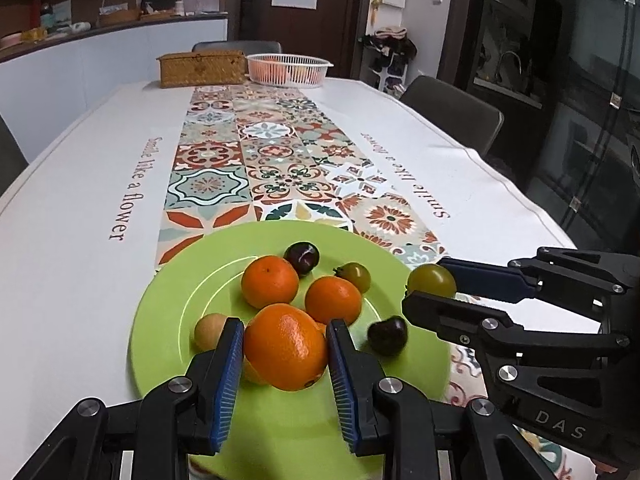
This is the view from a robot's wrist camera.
the move from the white basket @ [286, 70] to the woven box @ [199, 68] in camera left/right, up/down, forward/back? [mm]
Left 256 mm, up 3 mm, back 32 mm
camera-relative depth of the green plate @ [283, 442] versus the white basket @ [286, 70]: closer or farther?
Closer
is a 50 mm opening between the fingers too small for the orange @ [283, 343]?
No
how far and which way, in camera directions (left/right, up/down, forward/back), is the orange @ [283, 343] from the white basket @ [286, 70]? [mm]
Left 7 mm, down 554 mm, back 713 mm
